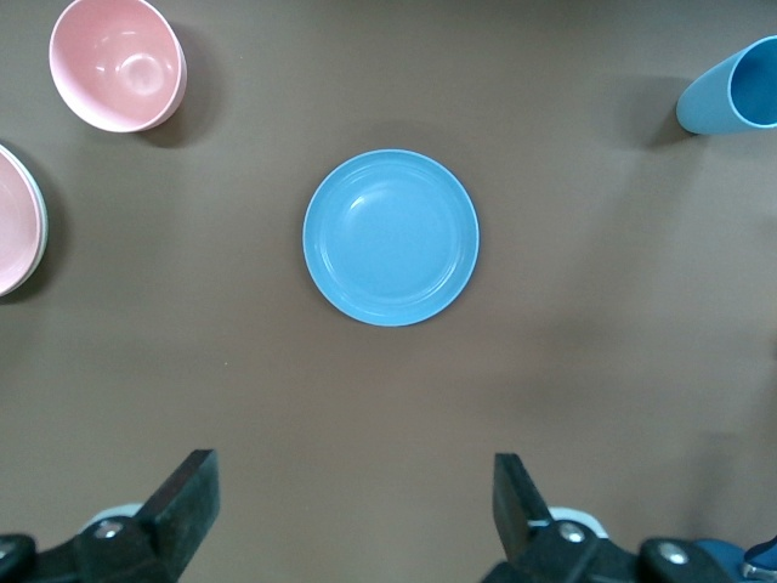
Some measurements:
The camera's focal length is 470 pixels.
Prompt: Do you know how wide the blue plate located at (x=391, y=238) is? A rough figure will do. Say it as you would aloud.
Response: Two hundred one millimetres.

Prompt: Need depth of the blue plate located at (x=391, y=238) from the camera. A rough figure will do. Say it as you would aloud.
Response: Five hundred forty-nine millimetres.

